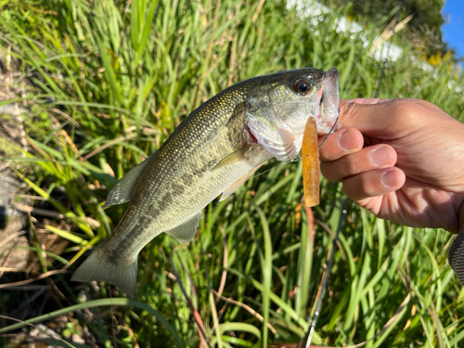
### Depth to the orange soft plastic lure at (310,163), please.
221 mm.

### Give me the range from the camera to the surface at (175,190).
230 mm.

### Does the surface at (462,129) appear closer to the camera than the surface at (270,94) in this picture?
No.

